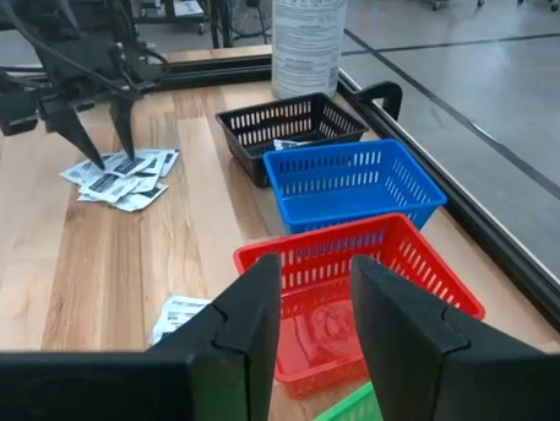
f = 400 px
Check the distance from my fingertips to the red basket at x=325, y=345.
=> 22.1 cm
